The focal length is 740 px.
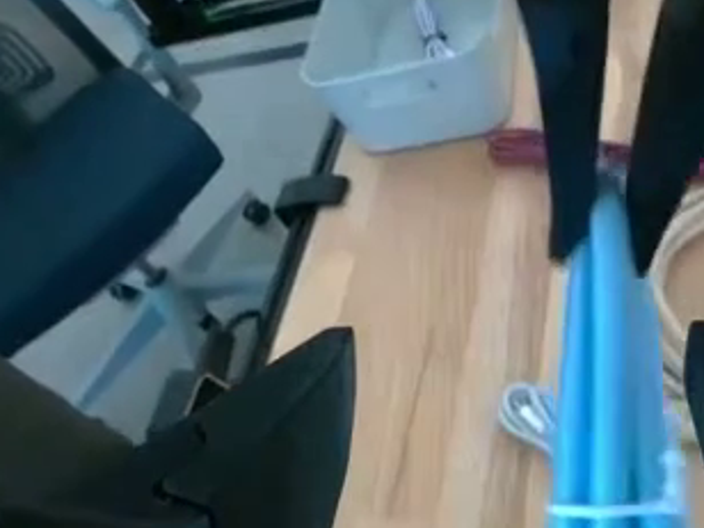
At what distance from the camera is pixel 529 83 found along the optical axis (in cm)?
53.7

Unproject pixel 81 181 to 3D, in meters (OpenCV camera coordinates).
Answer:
(-0.462, -0.145, 1.342)

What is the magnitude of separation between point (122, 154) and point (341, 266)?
927 millimetres

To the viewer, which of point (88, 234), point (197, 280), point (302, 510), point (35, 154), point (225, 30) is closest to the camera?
point (302, 510)

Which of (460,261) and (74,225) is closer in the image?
(460,261)

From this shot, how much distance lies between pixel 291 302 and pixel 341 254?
0.155ft

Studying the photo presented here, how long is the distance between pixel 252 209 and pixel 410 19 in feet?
4.455

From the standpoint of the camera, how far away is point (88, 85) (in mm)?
1542

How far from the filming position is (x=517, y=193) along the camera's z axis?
479 millimetres

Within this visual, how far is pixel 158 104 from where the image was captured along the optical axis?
1.377 meters

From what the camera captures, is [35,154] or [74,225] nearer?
[74,225]

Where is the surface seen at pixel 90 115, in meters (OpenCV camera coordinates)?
(-0.491, -0.285, 1.464)

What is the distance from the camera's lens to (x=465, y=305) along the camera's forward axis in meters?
0.447

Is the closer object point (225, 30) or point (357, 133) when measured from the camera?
point (357, 133)

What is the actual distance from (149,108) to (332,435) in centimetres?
137.8

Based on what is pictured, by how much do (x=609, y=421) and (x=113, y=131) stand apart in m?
1.390

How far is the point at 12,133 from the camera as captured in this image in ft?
4.987

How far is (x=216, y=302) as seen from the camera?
65.55 inches

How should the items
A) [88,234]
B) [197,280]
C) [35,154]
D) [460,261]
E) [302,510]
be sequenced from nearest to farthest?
[302,510], [460,261], [88,234], [35,154], [197,280]

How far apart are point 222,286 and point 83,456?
747 millimetres

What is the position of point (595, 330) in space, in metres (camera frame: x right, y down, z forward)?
(0.042, 0.011, 0.123)

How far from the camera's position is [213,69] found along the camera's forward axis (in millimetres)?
2471

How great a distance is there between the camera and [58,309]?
126.6cm
